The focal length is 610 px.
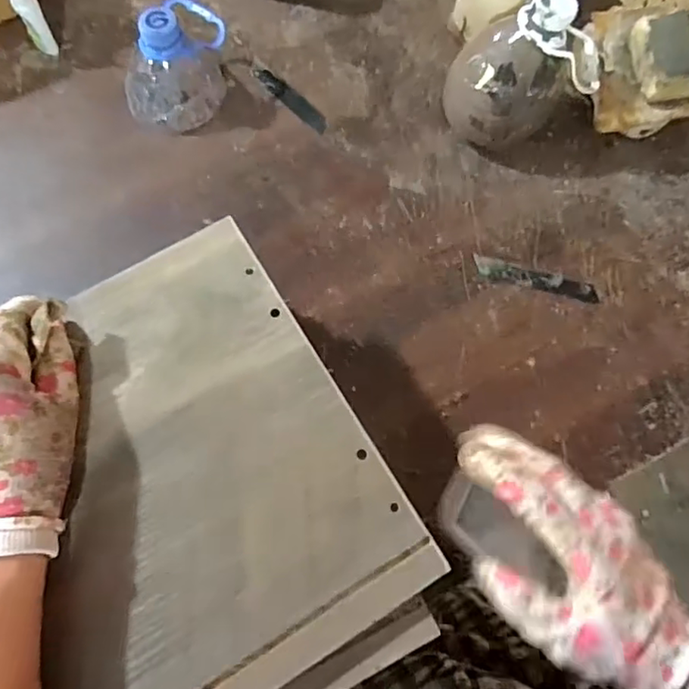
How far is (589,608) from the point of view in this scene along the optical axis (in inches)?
12.78

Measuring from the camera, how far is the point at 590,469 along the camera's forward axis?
0.464 meters

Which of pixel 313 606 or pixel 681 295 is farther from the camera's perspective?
pixel 681 295

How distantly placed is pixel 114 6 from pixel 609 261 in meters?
0.511

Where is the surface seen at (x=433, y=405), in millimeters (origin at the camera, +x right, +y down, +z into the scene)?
(66, 44, 468)

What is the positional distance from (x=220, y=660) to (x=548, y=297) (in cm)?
34.9

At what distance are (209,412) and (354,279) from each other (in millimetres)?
196

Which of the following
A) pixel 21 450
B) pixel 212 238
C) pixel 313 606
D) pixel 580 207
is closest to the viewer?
pixel 21 450

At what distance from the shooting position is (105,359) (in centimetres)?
35.0

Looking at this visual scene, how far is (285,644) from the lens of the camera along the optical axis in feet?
1.047

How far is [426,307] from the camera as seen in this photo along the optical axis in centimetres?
49.1

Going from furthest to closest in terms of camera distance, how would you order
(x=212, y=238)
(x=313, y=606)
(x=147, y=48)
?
(x=147, y=48) → (x=212, y=238) → (x=313, y=606)

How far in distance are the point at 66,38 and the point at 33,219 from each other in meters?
0.186

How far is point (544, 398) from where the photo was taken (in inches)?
18.69

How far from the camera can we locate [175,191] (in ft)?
1.642

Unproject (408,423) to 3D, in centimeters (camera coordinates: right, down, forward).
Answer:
(4.7, 5.8, 46.5)

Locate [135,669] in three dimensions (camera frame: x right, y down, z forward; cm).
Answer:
(-10.4, 15.9, 30.9)

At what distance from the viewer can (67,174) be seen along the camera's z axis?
50.6 cm

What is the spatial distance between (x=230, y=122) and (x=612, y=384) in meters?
0.386

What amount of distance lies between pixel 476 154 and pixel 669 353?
8.76 inches

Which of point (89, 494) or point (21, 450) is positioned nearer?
point (21, 450)

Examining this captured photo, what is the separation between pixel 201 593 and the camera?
1.056 ft
